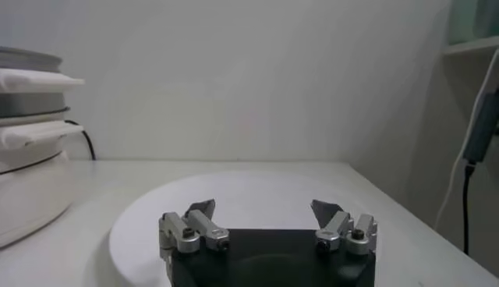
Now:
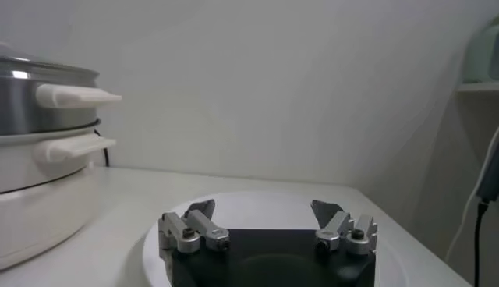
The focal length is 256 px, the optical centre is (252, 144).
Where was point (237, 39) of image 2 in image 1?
[211, 17]
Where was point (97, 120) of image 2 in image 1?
[66, 108]
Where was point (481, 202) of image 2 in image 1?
[468, 164]
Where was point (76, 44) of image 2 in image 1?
[46, 34]
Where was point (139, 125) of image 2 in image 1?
[120, 115]
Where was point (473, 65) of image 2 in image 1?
[458, 25]
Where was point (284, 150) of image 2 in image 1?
[270, 129]
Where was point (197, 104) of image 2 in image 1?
[177, 88]
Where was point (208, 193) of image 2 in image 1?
[193, 177]
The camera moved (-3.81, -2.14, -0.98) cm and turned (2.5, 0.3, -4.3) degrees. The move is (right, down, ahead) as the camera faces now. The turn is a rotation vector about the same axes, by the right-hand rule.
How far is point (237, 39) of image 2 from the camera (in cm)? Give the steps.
Match in image 1: (211, 17)
Lens distortion: small
Without the rotation = (211, 17) rotated by (-2.5, -0.3, 4.3) degrees = (220, 28)
Shift in x = 220 − 237 = -17 px
Pixels from centre = 220 − 252 = -32 px
Depth = (focal length × move right − pixels from centre × move ahead) / shift = (256 × (-3.81) − (-32) × (-0.98)) / (-17) = (-975.36 − 31.36) / (-17) = -1006.72 / (-17) = 59.2 cm
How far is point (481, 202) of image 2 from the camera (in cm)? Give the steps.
Match in image 1: (468, 164)
Lens distortion: small
Without the rotation = (468, 164) rotated by (-2.5, -0.3, 4.3) degrees = (464, 191)
Shift in x = 464 − 481 = -17 px
Pixels from centre = 464 − 252 = 212 px
Depth = (focal length × move right − pixels from centre × move ahead) / shift = (256 × (-3.81) − 212 × (-0.98)) / (-17) = (-975.36 − (-207.76)) / (-17) = -767.6 / (-17) = 45.2 cm
